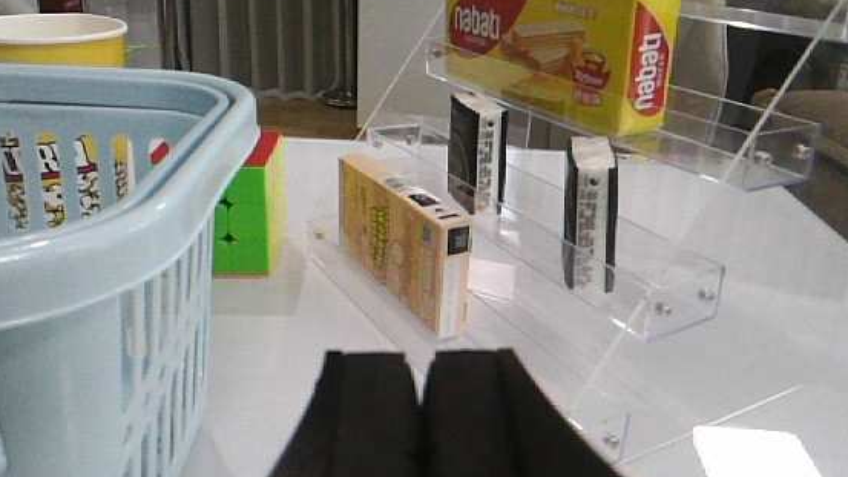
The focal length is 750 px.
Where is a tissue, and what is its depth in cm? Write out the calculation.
Pixel: (476, 152)
Edges: (476, 95), (476, 212)
Size in pixels = 212 − 95 = 117 px
True size ≈ 7.9 cm
Distance = focal length × true size / size in pixels = 750 × 7.9 / 117 = 50.6 cm
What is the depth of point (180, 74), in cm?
39.1
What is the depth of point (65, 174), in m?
0.394
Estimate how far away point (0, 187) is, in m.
0.397
